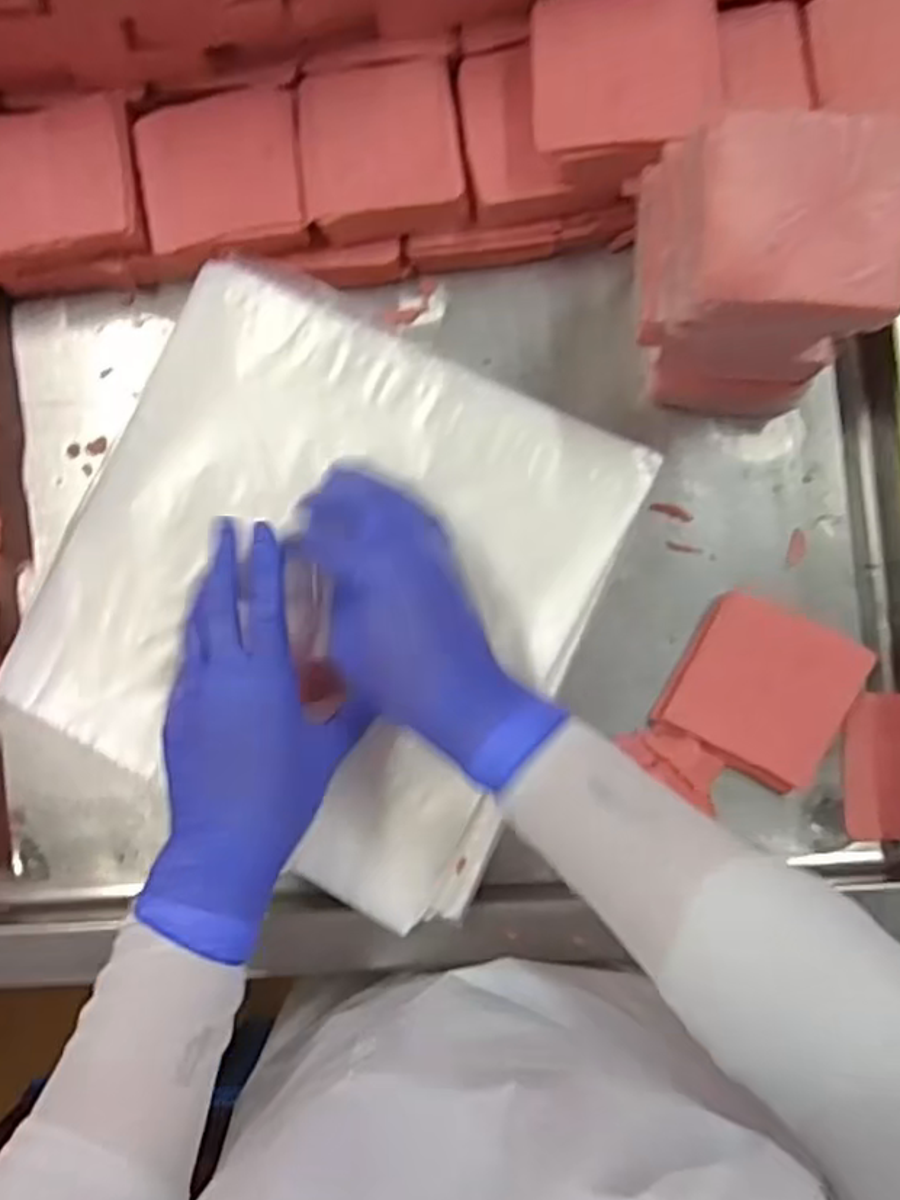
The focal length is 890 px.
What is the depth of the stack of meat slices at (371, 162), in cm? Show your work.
Endpoints: (364, 65), (389, 237)
Real size ≈ 10.5 cm
Size in pixels = √((389 − 364)² + (237 − 65)²) = 174 px
Depth = focal length × real size / size in pixels = 890 × 10.5 / 174 = 53.7 cm
